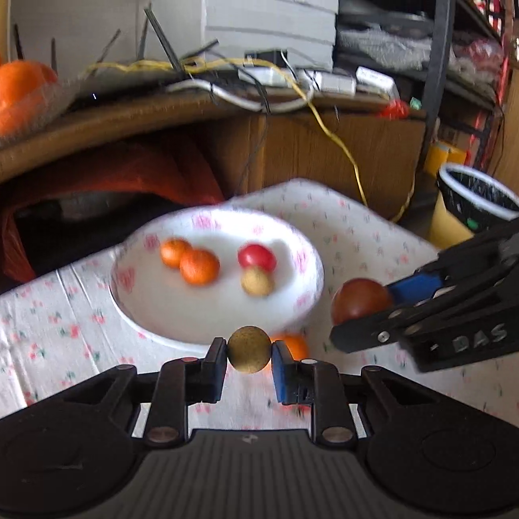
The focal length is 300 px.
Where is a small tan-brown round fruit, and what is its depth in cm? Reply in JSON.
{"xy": [249, 349], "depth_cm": 13.8}
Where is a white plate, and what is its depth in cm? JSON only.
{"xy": [151, 307], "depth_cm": 22.9}
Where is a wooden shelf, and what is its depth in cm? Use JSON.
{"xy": [127, 119], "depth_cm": 24.9}
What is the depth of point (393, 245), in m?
0.33
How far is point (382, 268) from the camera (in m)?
0.30
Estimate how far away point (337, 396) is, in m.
0.08
